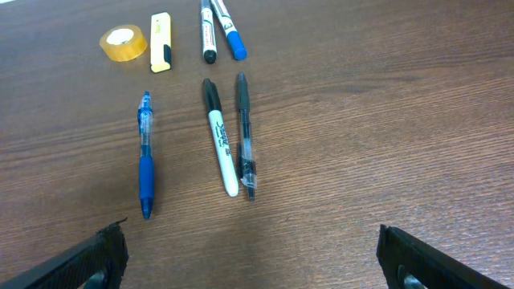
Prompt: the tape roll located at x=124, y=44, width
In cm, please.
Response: approx. 5.2 centimetres

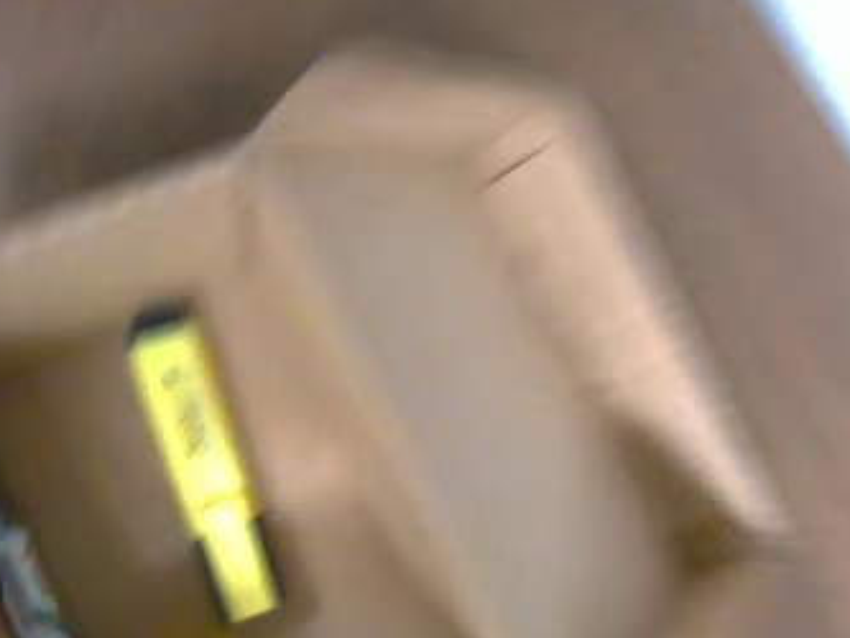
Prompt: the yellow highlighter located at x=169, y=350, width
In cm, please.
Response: approx. 2.6 centimetres

